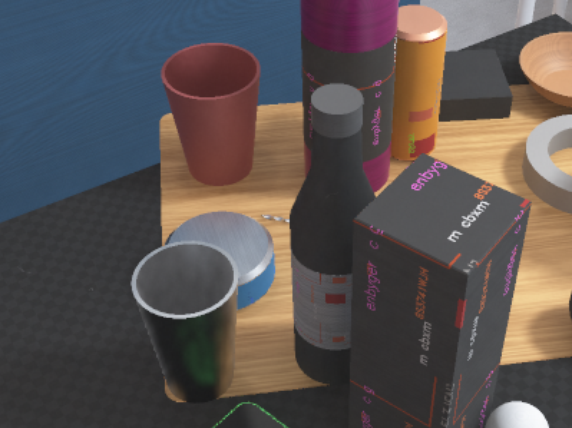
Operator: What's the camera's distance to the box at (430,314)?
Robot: about 51.5 centimetres
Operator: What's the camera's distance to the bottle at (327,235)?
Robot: about 58.9 centimetres
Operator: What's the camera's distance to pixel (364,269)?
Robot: about 53.0 centimetres
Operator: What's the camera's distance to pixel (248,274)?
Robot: about 72.2 centimetres
